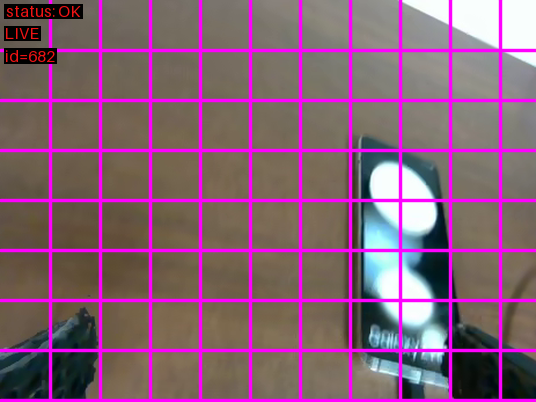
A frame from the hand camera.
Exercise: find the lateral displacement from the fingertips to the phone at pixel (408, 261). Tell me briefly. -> Probably 83 mm to the right.
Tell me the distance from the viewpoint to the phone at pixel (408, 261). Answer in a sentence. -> The depth is 240 mm.
